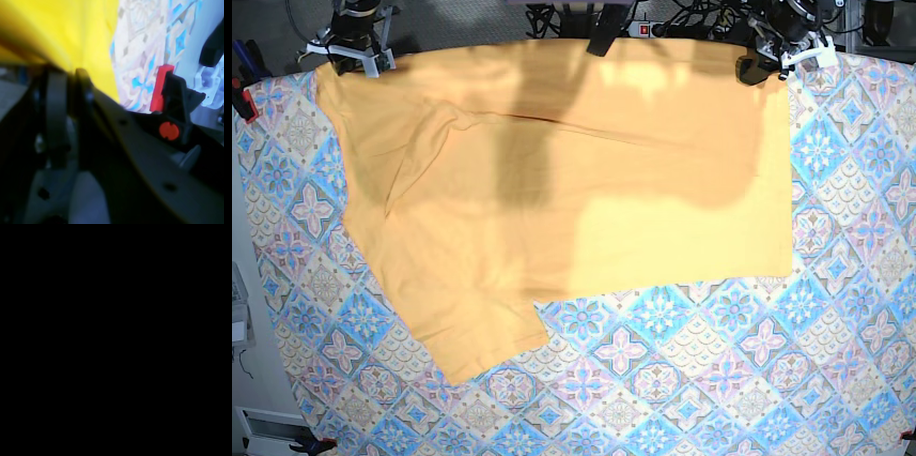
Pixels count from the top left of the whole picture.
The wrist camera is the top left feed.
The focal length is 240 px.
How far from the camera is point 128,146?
0.073 metres

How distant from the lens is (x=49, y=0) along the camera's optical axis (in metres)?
0.104

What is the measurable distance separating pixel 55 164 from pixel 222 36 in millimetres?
402

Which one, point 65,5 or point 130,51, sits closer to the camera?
point 65,5

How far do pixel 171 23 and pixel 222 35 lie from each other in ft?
0.634

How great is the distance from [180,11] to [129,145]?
24.4 centimetres

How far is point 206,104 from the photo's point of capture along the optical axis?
47.5 cm

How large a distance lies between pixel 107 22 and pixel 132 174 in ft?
0.388

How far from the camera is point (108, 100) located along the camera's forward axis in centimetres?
9.6

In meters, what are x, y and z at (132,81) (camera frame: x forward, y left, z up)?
(0.236, -0.018, 0.030)

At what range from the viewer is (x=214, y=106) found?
1.673 ft

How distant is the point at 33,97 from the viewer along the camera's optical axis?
0.294 ft

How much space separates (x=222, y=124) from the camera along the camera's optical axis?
91.8 centimetres

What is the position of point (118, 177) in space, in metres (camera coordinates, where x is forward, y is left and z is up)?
(0.075, -0.001, -0.020)

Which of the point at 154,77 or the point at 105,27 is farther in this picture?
the point at 154,77

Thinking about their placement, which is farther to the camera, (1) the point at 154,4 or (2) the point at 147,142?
(1) the point at 154,4

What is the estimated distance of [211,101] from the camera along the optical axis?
0.486 m
